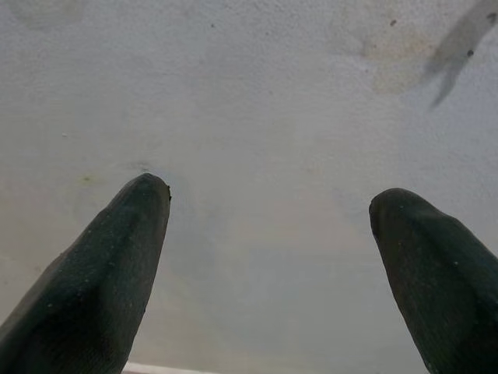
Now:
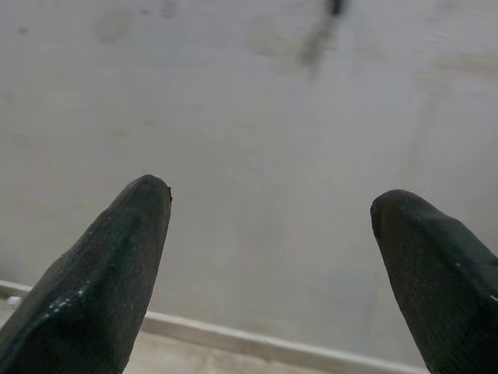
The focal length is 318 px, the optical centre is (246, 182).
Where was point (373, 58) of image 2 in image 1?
out of view
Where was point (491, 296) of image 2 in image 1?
on the gripper
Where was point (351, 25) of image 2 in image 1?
out of view
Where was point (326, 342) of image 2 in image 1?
out of view
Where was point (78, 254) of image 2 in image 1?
on the gripper
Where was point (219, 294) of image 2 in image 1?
[228, 349]
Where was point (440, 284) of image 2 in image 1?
on the gripper
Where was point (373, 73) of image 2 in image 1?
out of view
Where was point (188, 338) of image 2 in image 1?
out of view
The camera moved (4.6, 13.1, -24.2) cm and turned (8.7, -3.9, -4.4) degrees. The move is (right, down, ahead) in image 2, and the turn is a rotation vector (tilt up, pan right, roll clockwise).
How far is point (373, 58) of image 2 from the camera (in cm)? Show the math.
Same point in image 1: out of view, so can't triangulate
Depth: about 47.2 cm
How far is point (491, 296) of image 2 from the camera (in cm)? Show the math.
Same point in image 1: it moves with the camera, so can't triangulate
Depth: about 5.6 cm
